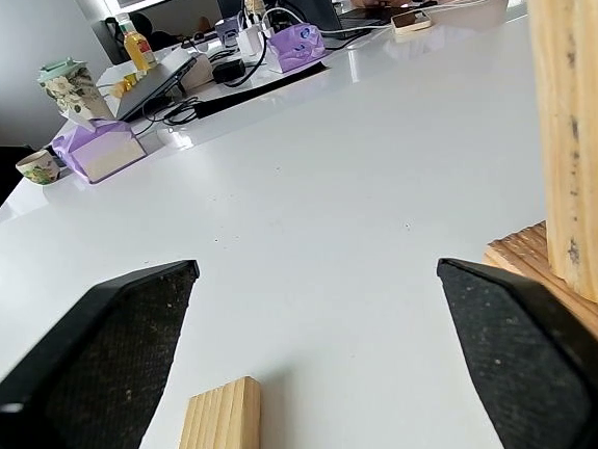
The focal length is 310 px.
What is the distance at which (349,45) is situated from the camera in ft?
2.358

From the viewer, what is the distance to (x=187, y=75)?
773mm

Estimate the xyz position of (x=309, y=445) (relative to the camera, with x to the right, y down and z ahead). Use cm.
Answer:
(0.5, 9.9, 13.5)

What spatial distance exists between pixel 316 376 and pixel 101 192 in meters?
0.420

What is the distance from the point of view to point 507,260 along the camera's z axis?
0.502 feet

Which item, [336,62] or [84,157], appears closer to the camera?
[84,157]

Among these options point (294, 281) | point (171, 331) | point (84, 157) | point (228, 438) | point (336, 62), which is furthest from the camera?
point (336, 62)

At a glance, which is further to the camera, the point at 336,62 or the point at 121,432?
the point at 336,62

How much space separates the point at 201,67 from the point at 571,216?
0.830m

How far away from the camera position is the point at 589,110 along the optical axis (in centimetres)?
9.7

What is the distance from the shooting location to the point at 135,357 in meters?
0.067

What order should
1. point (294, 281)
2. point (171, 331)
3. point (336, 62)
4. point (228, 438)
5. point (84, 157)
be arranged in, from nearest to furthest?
point (171, 331) → point (228, 438) → point (294, 281) → point (84, 157) → point (336, 62)

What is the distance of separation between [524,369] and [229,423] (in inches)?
5.12

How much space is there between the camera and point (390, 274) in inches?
7.96

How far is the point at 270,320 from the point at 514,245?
0.143 metres

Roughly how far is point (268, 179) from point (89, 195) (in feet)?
0.894

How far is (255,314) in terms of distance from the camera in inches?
8.04

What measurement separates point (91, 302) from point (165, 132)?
1.879 feet

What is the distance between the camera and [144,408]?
6.9 centimetres

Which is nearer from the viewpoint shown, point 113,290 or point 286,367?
point 113,290

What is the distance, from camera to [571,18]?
91 millimetres

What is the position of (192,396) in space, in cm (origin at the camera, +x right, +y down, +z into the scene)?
(-5.8, 9.4, 16.8)

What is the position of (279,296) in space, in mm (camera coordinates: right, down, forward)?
(-13, 50, 212)
